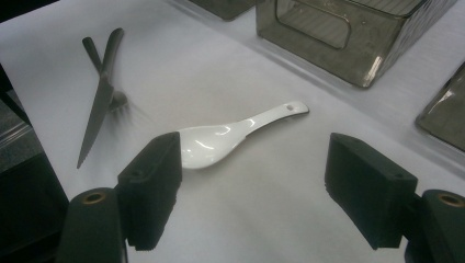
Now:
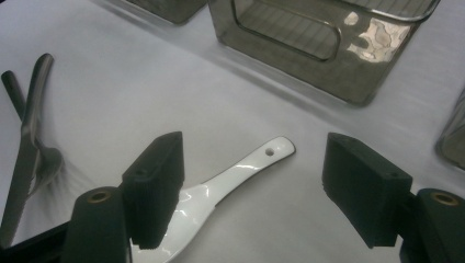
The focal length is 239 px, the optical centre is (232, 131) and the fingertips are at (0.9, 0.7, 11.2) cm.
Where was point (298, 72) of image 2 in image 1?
[317, 60]
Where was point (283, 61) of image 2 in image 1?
[306, 51]
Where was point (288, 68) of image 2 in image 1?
[310, 57]
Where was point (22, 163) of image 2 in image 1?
[101, 95]
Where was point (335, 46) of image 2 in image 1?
[346, 37]
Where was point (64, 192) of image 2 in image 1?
[127, 122]
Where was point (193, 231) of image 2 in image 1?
[225, 153]
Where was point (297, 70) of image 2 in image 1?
[317, 58]
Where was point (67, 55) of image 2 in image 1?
[135, 31]
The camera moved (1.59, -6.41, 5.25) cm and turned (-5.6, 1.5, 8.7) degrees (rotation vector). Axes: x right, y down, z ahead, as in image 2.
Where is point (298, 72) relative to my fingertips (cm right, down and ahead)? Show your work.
In image 1: (317, 60)
Lens distortion: small
Without the rotation = (317, 60) rotated by (5.6, -1.5, -8.7) degrees = (299, 22)
Shift in y = 22 - 72 = -50 px
Pixels from centre = 22 - 131 = -109 px
Depth = (focal length × move down - pixels from centre × move ahead) / shift = (239 × (-6.41) - (-109) × 5.25) / (-50) = (-1531.99 - (-572.25)) / (-50) = -959.74 / (-50) = 19.2 cm
Right of the camera = (x - centre x) × depth / focal length = (298 - 232) × 19.2 / 239 = 5.3 cm
Down from the camera = (y - centre y) × depth / focal length = (72 - 131) × 19.2 / 239 = -4.7 cm
Offset = (right, down, depth) - fingertips = (5.3, -4.7, 19.2) - (0.9, 0.7, 11.2) = (4.4, -5.4, 8.0) cm
Between the fingers? no
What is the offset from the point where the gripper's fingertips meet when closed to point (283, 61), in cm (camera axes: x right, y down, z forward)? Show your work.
In image 1: (306, 51)
Lens distortion: small
Without the rotation = (306, 51) rotated by (5.6, -1.5, -8.7) degrees = (287, 14)
Shift in y = 14 - 61 = -47 px
Pixels from centre = 14 - 131 = -117 px
Depth = (focal length × move down - pixels from centre × move ahead) / shift = (239 × (-6.41) - (-117) × 5.25) / (-47) = (-1531.99 - (-614.25)) / (-47) = -917.74 / (-47) = 19.5 cm
Right of the camera = (x - centre x) × depth / focal length = (283 - 232) × 19.5 / 239 = 4.2 cm
Down from the camera = (y - centre y) × depth / focal length = (61 - 131) × 19.5 / 239 = -5.7 cm
Offset = (right, down, depth) - fingertips = (4.2, -5.7, 19.5) - (0.9, 0.7, 11.2) = (3.3, -6.4, 8.3) cm
Between the fingers? no
